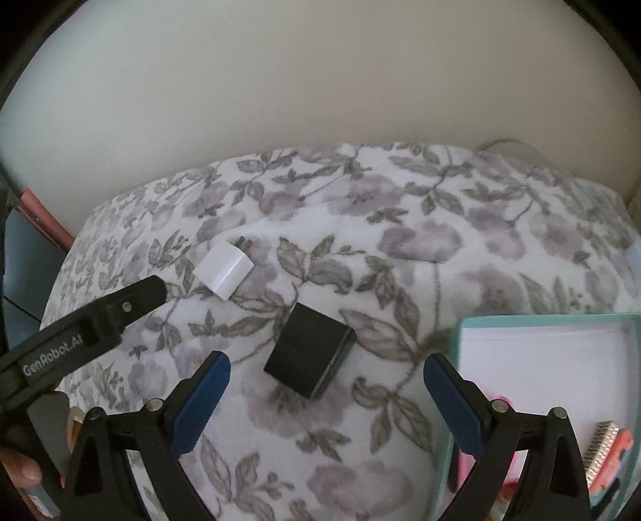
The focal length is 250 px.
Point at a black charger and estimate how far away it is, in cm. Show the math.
Position in the image: (309, 355)
Opposite edges: (291, 388), (328, 316)
Size in pixels = √((328 - 291)² + (388 - 316)²) = 81 px
Physical size ≈ 4.9 cm
Distance = focal length × physical size / size in pixels = 250 × 4.9 / 81 = 15.1 cm
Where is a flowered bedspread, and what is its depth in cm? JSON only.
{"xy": [421, 249], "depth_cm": 18.6}
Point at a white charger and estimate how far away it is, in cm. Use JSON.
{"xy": [222, 269], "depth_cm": 18.9}
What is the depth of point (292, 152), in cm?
28.9
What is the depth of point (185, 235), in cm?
26.3
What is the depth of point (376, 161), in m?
0.25
